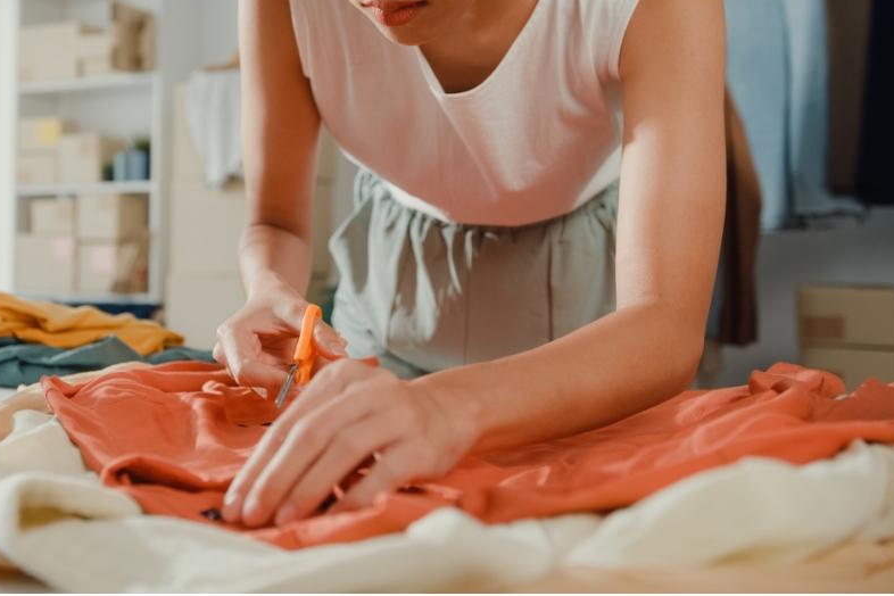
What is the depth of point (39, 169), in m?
4.145
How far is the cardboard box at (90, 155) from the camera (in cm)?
404.7
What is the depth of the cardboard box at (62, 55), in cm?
414.5
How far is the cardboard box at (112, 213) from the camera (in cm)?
395.5
